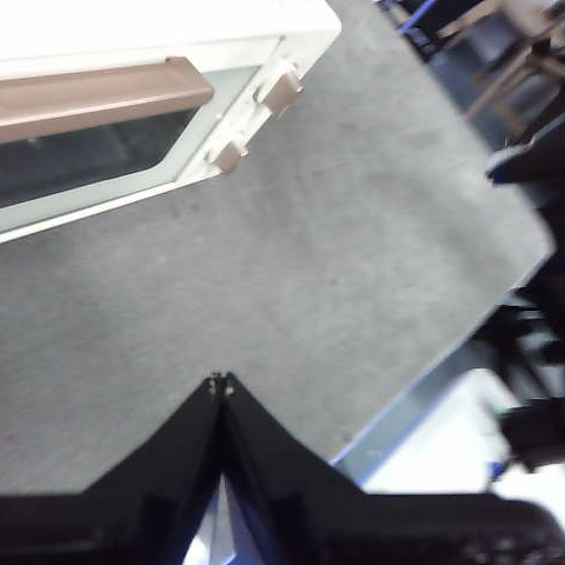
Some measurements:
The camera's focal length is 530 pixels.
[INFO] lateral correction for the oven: Left
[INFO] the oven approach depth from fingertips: 13 cm
